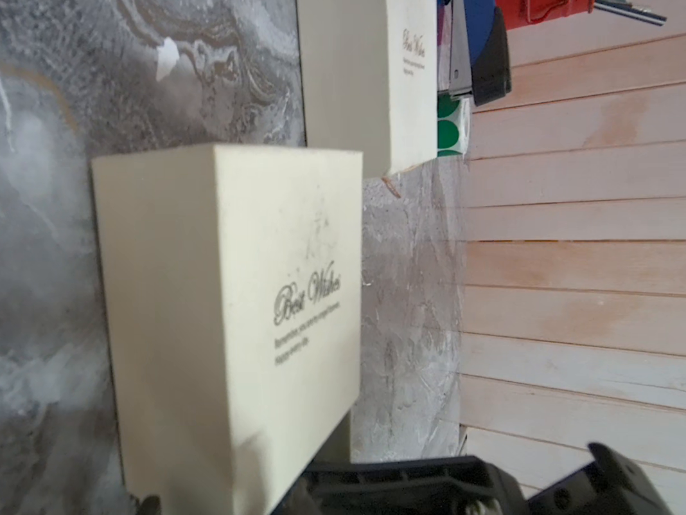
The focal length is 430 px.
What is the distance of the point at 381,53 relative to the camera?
17.1 centimetres

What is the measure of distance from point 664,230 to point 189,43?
2.347 feet

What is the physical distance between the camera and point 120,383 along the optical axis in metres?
0.092

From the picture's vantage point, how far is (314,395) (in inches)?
4.62

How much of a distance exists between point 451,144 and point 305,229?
32.0 centimetres

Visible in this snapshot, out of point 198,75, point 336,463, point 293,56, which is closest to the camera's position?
point 198,75

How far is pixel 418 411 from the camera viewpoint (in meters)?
0.420

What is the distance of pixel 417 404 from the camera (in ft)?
1.353

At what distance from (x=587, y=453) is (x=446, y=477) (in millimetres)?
658

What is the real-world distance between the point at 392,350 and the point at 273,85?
0.715 ft

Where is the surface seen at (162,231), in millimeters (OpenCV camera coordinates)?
(-36, -5, 81)

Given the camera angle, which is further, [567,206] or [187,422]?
[567,206]

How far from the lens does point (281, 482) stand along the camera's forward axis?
0.103 m

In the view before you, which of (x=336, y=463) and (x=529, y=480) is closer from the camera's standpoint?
(x=336, y=463)

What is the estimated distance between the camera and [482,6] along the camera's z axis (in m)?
0.372

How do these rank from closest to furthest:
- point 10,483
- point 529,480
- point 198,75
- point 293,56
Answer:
point 10,483, point 198,75, point 293,56, point 529,480

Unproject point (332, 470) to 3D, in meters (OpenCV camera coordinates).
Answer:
(-0.005, 0.067, 0.148)

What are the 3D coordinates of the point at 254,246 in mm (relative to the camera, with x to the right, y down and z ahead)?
(-18, -2, 86)

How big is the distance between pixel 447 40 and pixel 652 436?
0.579 metres

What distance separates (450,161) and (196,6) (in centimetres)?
42.8

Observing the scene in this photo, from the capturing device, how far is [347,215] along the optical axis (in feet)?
0.432

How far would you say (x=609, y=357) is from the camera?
706 millimetres
